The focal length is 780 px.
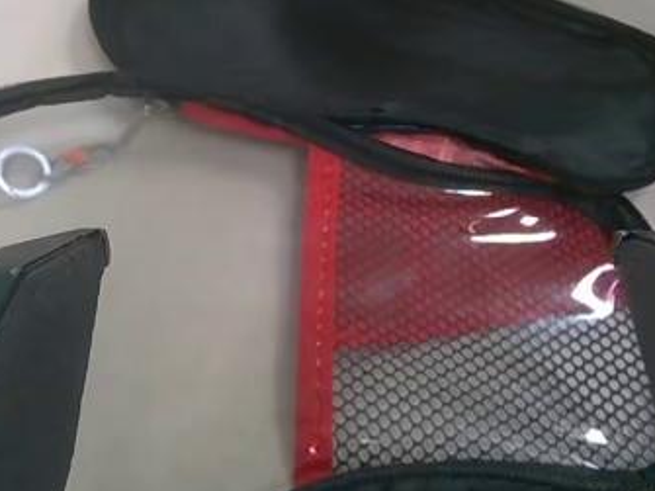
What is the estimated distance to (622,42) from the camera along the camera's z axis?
0.305 meters

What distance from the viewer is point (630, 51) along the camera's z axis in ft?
0.992

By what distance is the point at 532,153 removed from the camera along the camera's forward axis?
26.3 cm

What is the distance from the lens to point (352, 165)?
266mm

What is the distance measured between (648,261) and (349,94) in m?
0.207

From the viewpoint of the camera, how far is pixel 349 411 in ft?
0.704

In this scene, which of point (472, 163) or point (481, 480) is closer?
point (481, 480)

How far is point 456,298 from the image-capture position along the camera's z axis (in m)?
0.237

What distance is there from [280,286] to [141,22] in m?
0.145

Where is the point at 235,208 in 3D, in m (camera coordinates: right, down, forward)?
(-0.032, -0.013, 0.267)

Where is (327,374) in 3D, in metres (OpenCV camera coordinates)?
(0.000, 0.036, 0.221)

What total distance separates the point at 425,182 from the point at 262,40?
0.103 m

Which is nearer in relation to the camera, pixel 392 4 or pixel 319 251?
pixel 319 251

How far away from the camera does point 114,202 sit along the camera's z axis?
10.55 inches

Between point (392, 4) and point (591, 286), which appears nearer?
point (591, 286)

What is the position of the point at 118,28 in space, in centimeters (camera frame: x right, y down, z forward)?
(-8.9, -9.2, 31.8)

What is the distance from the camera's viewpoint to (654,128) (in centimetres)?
27.9

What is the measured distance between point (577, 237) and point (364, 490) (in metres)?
0.110

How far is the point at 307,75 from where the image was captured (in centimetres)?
30.1

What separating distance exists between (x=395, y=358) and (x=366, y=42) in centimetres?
14.7

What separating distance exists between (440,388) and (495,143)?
0.298 ft
